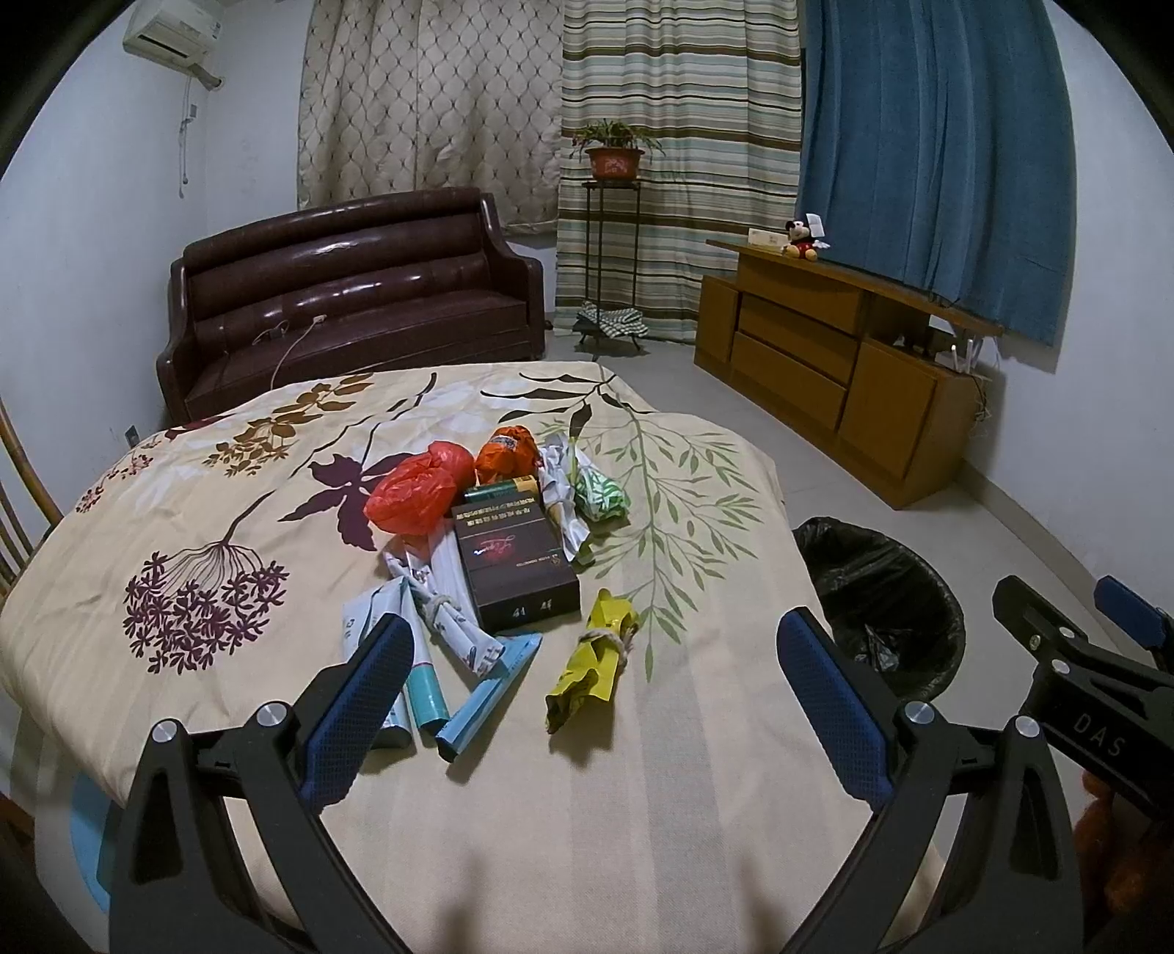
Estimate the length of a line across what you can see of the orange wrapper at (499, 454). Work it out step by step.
True size ≈ 4.7 cm
Edges: (475, 459), (537, 447)
Apparent size = √((537 - 475)² + (459 - 447)²) = 63 px
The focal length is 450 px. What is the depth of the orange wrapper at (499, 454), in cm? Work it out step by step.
Distance from the camera = focal length · true size / apparent size = 450 · 4.7 / 63 = 33.6 cm
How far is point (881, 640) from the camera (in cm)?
42.8
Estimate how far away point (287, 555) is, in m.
0.260
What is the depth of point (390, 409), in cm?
45.9
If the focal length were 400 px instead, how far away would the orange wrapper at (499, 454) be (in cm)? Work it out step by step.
Distance from the camera = focal length · true size / apparent size = 400 · 4.7 / 63 = 29.8 cm
